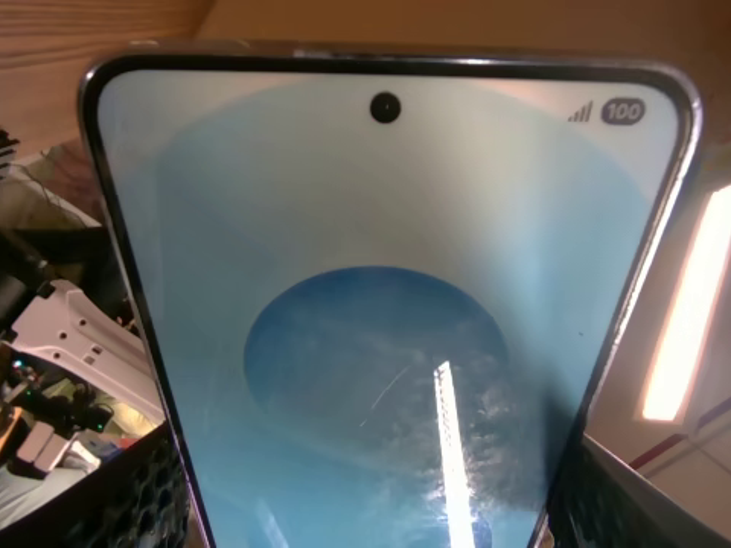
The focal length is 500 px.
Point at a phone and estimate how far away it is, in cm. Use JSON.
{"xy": [387, 212], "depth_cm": 6.1}
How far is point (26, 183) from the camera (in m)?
2.10
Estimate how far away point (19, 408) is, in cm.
147.0
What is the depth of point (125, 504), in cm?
6.9
